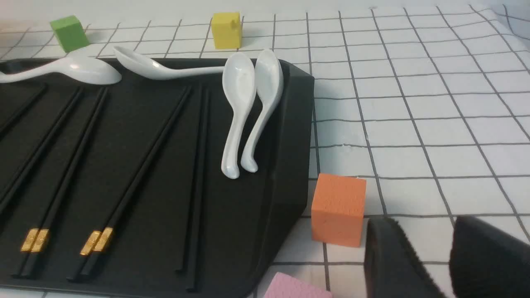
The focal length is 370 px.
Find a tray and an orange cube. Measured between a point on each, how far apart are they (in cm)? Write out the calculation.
Tray: pixel (248, 206), depth ≈ 31.3 cm
Orange cube: pixel (339, 209), depth ≈ 25.9 cm
Offset in the image plane ≈ 6.6 cm
Depth offset = 31.3 - 25.9 = 5.4 cm
Total distance = √(offset in the image plane² + depth offset²) = √(6.6² + 5.4²) = 8.5 cm
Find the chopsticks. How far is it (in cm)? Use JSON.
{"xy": [136, 178], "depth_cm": 34.7}
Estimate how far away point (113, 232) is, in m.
0.303
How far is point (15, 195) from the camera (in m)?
0.348
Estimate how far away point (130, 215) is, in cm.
31.8
